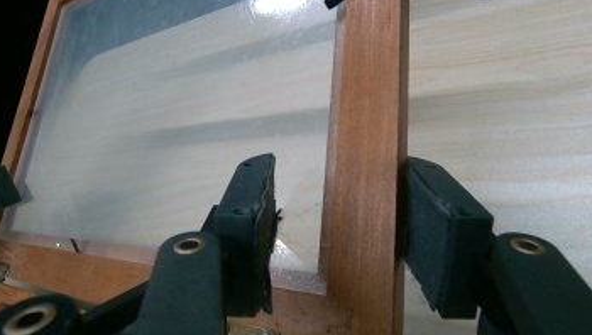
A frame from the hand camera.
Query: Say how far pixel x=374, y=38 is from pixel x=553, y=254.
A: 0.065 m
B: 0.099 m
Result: A
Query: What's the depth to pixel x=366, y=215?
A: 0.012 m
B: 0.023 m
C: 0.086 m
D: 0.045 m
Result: C
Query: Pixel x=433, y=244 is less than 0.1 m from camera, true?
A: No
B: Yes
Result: B
